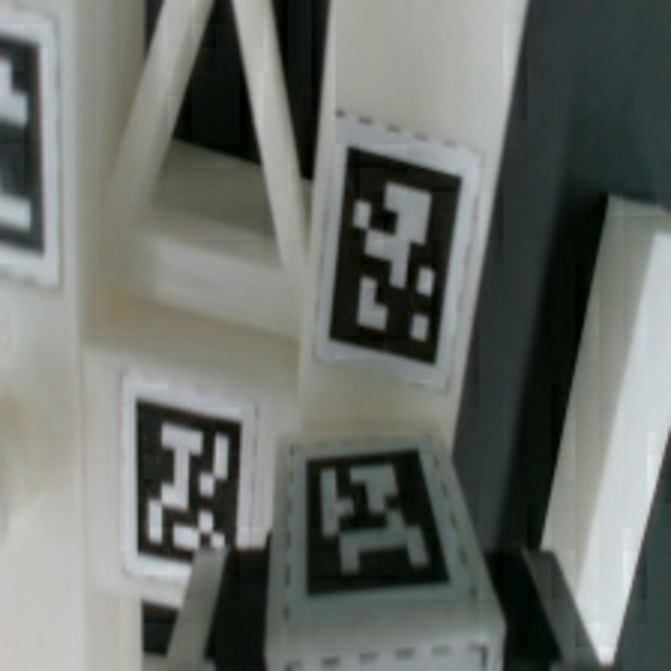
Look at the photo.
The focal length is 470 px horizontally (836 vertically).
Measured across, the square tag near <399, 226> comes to 0.026m.
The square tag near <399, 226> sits 0.086m from the camera.
